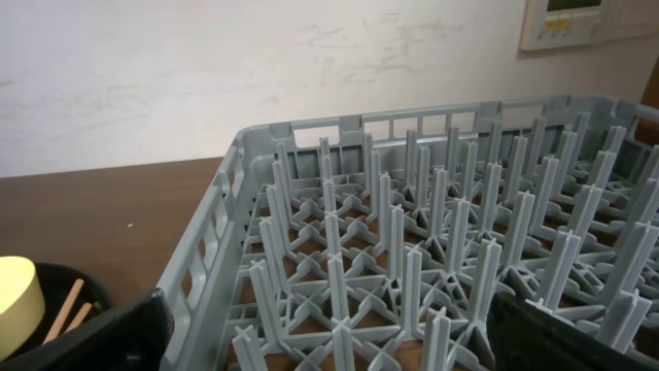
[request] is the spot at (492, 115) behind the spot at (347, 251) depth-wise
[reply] yep
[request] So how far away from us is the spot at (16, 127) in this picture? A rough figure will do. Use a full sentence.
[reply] The picture puts the spot at (16, 127) at a depth of 60 centimeters.
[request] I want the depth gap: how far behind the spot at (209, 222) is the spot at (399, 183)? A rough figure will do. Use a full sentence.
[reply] The additional distance from the camera to the spot at (399, 183), beyond the spot at (209, 222), is 18 centimeters.
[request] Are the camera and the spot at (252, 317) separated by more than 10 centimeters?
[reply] yep
